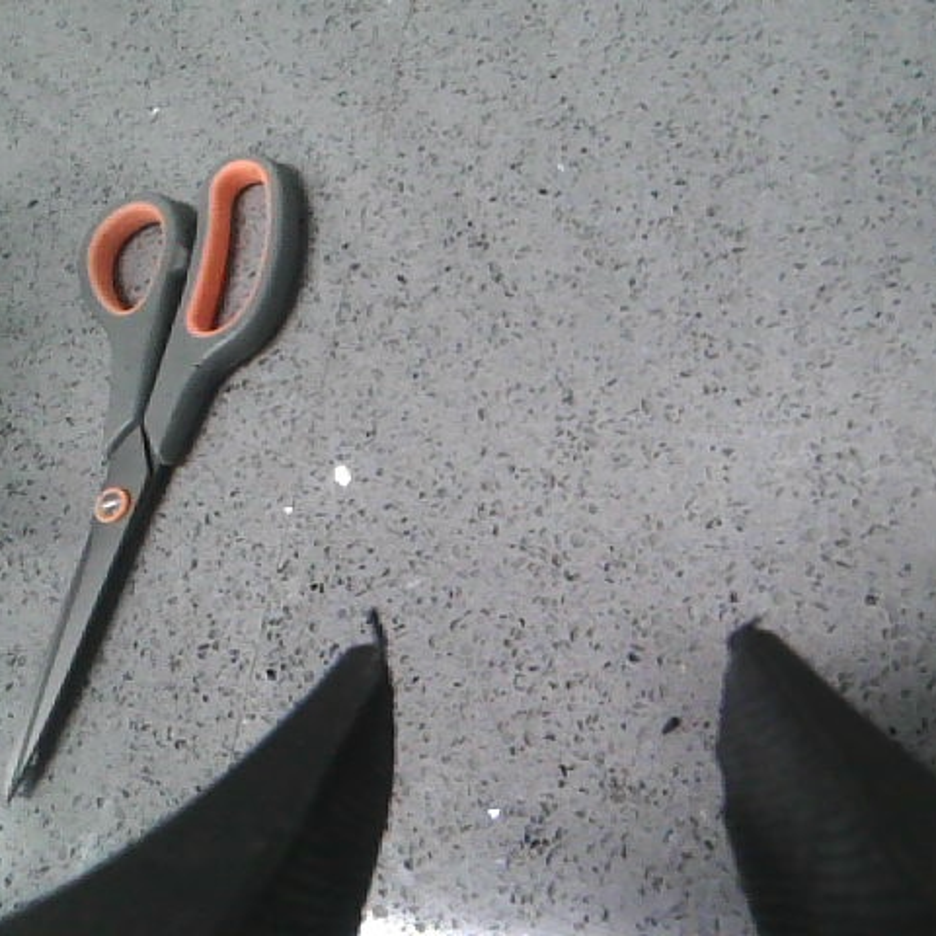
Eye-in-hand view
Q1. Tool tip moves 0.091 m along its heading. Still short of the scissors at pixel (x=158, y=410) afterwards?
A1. Yes.

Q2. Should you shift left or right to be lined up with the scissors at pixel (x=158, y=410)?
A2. Left.

